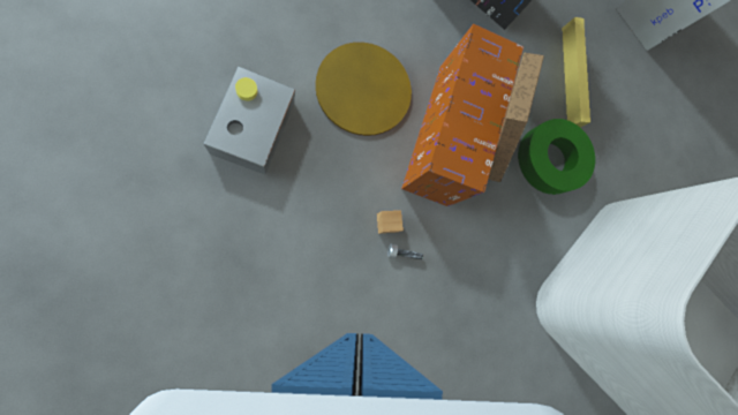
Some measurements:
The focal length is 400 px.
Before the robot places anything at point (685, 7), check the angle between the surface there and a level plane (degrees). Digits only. 90
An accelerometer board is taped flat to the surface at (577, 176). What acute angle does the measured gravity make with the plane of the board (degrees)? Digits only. 89
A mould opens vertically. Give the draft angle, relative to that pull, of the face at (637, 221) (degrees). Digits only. 0
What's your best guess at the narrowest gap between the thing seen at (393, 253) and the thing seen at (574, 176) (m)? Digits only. 0.126
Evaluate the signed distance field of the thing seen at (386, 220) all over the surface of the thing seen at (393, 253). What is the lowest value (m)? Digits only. 0.009
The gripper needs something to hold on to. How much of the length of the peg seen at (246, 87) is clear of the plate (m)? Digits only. 0.006
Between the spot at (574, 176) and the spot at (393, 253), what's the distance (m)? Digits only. 0.183
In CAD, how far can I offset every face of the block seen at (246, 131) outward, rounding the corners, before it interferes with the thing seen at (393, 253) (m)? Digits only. 0.117
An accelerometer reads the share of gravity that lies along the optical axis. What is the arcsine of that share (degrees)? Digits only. 75
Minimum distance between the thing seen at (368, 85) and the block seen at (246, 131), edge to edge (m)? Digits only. 0.020
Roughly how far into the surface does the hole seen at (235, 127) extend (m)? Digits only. 0.007
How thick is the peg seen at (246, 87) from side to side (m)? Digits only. 0.016
